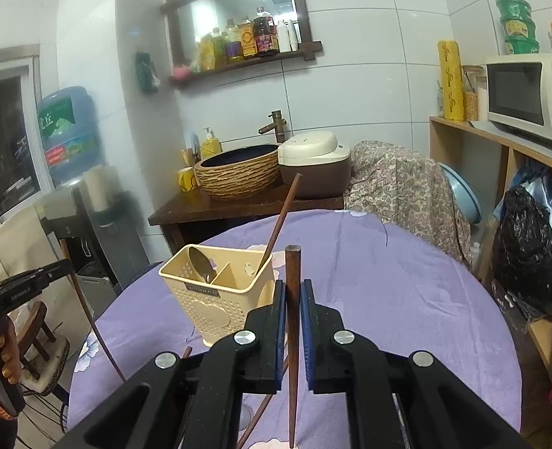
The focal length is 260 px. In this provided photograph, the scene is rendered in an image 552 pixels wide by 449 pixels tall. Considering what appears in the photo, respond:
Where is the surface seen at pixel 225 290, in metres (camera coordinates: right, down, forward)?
(-0.054, 0.070, 0.262)

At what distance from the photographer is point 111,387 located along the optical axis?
297mm

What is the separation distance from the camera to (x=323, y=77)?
1036 millimetres

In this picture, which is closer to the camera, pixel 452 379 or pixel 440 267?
pixel 452 379

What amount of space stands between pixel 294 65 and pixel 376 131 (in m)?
0.506

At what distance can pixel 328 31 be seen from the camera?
0.921m

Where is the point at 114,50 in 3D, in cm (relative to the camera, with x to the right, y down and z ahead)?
(-69.0, -71.7, 72.3)

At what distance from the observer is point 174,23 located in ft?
3.179

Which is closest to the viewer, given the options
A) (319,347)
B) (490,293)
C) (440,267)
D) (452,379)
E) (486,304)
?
(452,379)

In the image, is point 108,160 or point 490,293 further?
point 108,160

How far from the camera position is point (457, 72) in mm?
709

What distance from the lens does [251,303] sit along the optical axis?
26.5 cm

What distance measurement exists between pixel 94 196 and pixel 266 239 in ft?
2.380

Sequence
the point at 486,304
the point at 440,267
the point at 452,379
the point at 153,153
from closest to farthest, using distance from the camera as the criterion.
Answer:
the point at 452,379, the point at 486,304, the point at 440,267, the point at 153,153

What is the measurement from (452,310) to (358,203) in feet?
1.751

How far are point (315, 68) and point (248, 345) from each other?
1230mm

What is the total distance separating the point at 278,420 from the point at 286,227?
1.522ft

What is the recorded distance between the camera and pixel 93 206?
32.61 inches

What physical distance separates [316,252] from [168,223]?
696 mm

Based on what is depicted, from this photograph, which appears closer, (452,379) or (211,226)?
(452,379)

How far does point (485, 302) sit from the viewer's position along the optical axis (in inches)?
11.96

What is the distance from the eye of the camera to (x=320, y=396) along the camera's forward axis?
26.7 cm

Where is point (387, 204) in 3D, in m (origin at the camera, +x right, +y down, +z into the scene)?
(0.351, -0.062, 0.753)
